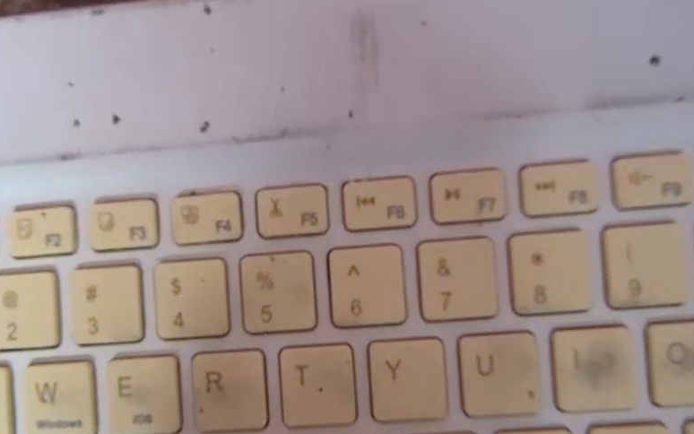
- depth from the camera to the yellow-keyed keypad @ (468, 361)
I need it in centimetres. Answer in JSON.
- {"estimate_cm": 11.6}
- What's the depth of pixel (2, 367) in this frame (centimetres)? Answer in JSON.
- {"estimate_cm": 11.6}
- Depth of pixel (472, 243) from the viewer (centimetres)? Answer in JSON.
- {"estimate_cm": 11.8}
